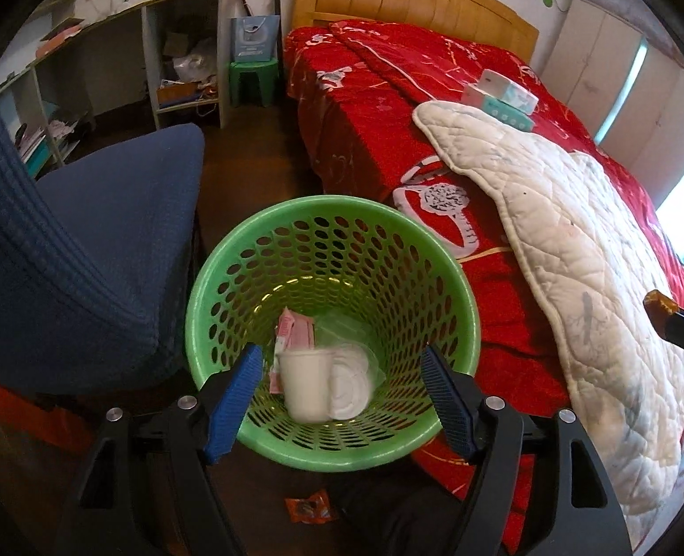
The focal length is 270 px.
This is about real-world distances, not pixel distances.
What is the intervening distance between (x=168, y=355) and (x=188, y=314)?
6.7cm

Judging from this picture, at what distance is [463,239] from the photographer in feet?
0.949

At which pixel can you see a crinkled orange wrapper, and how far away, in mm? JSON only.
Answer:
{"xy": [308, 506], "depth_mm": 429}

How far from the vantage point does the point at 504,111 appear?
0.419 meters

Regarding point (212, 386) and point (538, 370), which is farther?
point (538, 370)

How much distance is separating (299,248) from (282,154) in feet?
2.928

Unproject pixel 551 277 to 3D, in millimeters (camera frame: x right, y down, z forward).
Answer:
(205, -1, 210)

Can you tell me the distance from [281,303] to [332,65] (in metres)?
0.725

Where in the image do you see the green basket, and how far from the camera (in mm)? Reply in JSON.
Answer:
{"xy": [335, 203], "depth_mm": 292}

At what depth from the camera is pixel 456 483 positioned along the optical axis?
186 mm

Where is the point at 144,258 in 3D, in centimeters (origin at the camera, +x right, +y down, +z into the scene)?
(-21.2, -2.0, 23.7)

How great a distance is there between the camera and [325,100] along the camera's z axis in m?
0.568

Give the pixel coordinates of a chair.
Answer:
[96, 238]

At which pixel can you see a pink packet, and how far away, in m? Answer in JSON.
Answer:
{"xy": [296, 335], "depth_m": 0.397}

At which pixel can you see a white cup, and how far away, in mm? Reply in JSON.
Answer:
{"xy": [306, 384], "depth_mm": 317}

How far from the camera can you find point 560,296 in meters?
0.195

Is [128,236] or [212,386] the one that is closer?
[212,386]

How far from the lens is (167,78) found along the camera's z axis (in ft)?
2.820

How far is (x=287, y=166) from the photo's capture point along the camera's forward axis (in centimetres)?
102.0

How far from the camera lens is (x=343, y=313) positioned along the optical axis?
46.4 cm

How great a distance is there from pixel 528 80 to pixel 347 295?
70.28 inches

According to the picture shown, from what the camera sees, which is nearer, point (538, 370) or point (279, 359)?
point (538, 370)
